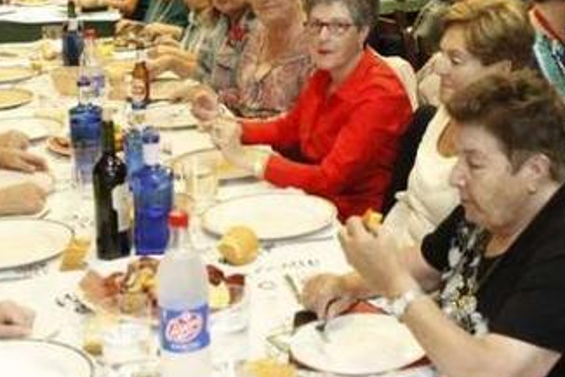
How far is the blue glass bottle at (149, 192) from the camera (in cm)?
244.5
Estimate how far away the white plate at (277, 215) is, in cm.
267.8
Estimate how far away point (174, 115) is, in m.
3.854
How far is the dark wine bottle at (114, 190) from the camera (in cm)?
244.9
